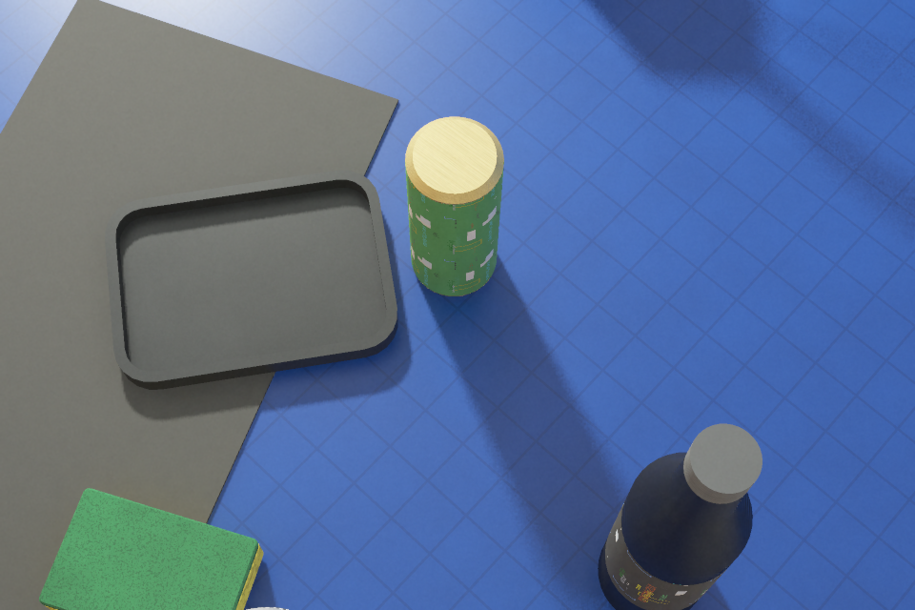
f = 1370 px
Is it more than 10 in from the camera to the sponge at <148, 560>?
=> yep
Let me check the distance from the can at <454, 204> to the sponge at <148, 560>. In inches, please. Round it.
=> about 10 in
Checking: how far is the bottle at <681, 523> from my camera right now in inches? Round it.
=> about 24 in
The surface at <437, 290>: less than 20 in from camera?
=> nope
